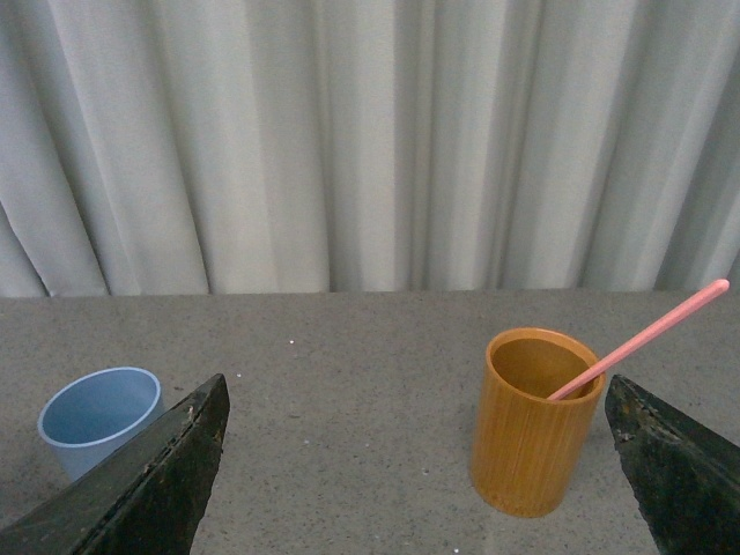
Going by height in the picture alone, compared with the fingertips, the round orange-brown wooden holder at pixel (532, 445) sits lower.
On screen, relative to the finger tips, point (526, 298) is higher.
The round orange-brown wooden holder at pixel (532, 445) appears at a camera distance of 32.5 cm.
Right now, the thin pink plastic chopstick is 26.2 cm from the gripper tips.
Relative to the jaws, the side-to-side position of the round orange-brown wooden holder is 10.6 cm to the right.
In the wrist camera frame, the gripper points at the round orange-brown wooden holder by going down.
